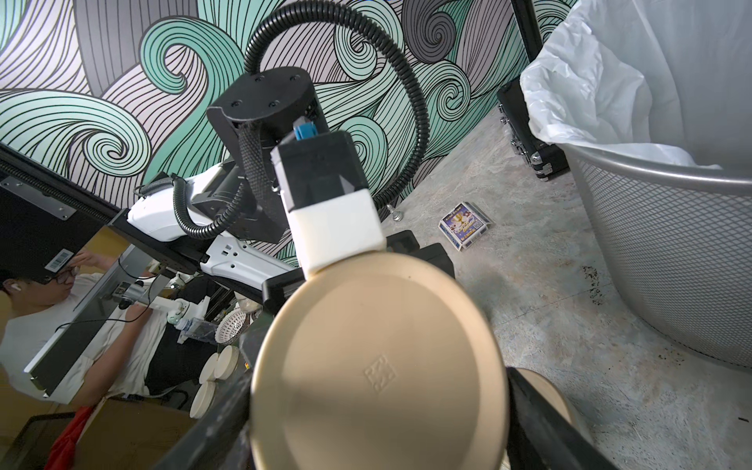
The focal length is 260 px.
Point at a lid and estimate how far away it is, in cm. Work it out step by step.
Pixel: (380, 384)
Edges: (257, 361), (501, 361)
Apparent size = 501 - 257 = 244 px
True size ≈ 7.4 cm
Distance from the camera = focal length * true size / apparent size = 260 * 7.4 / 244 = 7.9 cm
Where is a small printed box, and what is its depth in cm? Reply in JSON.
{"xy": [466, 222], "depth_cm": 55.2}
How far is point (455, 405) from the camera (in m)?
0.078
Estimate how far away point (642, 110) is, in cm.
25.3
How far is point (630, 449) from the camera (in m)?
0.269
